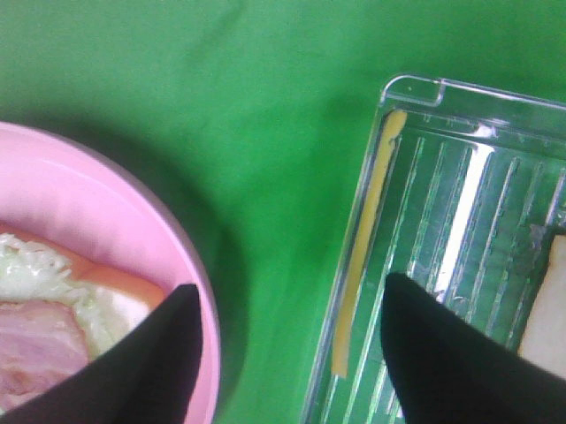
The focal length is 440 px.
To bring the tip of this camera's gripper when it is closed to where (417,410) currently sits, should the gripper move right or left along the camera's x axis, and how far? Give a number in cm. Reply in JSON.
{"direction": "right", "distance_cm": 2.9}

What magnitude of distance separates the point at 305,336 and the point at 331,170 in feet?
0.281

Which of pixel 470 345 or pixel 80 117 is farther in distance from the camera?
pixel 80 117

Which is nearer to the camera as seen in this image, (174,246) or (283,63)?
(174,246)

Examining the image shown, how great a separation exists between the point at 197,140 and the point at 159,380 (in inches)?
5.71

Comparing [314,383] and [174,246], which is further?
[314,383]

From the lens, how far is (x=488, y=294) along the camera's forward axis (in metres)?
0.216

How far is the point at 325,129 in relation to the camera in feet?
0.690

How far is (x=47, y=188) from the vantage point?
217mm

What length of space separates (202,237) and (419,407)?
14.6 centimetres

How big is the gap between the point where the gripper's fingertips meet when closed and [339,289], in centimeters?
10.4

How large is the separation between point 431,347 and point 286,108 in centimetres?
14.5

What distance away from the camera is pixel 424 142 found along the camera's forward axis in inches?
8.20

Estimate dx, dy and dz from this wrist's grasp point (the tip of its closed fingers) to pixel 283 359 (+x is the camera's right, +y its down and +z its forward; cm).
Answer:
(0.0, 5.3, 10.7)

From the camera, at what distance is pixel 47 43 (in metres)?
0.213

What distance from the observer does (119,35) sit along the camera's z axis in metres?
0.210

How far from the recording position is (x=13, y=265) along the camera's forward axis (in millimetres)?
201

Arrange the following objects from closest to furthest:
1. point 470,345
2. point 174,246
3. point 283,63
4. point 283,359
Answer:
point 470,345
point 174,246
point 283,63
point 283,359

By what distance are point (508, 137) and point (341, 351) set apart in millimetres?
129

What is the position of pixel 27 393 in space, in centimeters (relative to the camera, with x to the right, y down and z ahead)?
(-11.6, 8.9, 20.2)

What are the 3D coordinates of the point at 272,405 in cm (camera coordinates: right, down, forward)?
(-0.5, 10.9, 23.2)

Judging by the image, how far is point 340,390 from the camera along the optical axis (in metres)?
0.228

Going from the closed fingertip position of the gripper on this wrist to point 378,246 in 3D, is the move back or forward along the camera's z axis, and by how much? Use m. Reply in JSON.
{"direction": "forward", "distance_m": 0.096}

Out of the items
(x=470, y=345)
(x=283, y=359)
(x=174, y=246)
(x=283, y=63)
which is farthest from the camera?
(x=283, y=359)

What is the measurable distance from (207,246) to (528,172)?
0.514ft

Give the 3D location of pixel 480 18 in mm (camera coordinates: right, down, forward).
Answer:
(88, -80, 199)

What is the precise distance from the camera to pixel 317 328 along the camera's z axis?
224 millimetres
